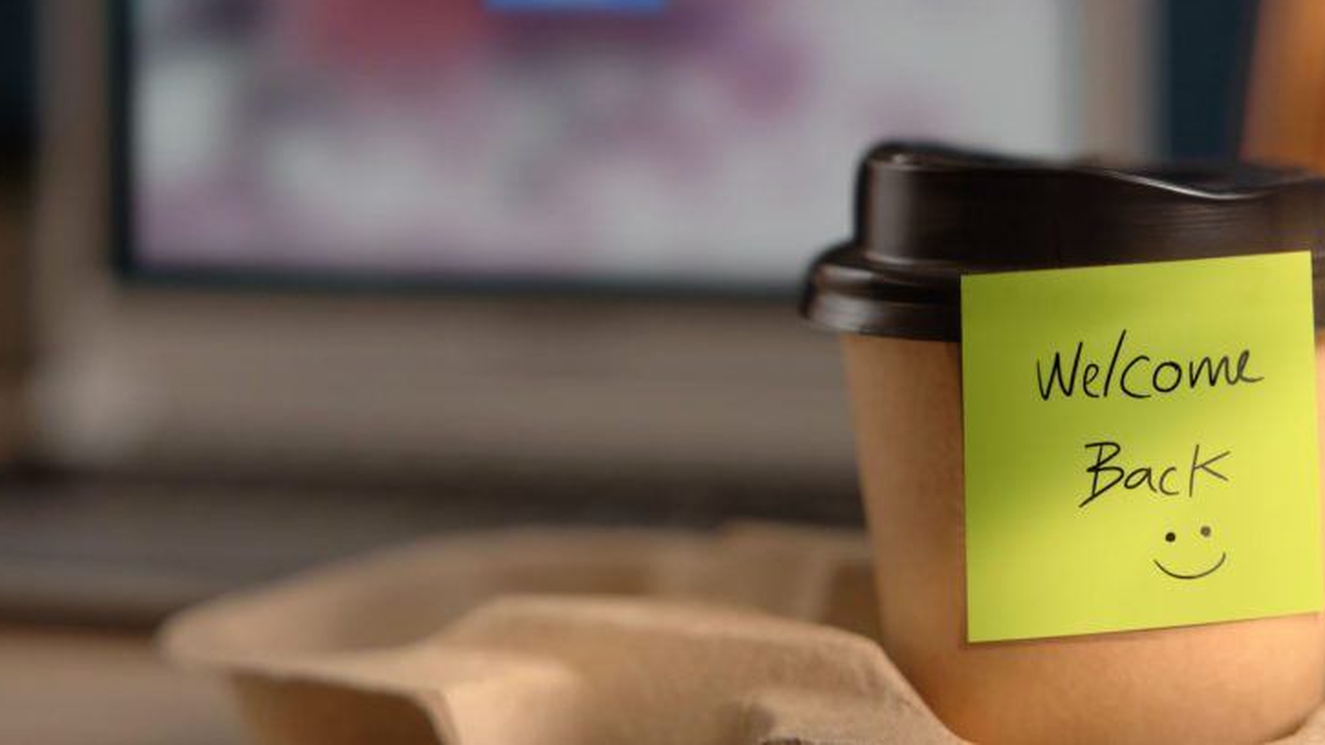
**Determine whether the yellow sticky note @ (1141, 447) is wider than 0.085m.**
Nope

**For this image, determine the depth of the yellow sticky note @ (1141, 447).**
0.313m

**depth from camera for the black plastic lid**
0.306m

**Give an estimate of the distance between the yellow sticky note @ (1141, 447) and the black plastic lid @ (1069, 227).**
0.035m

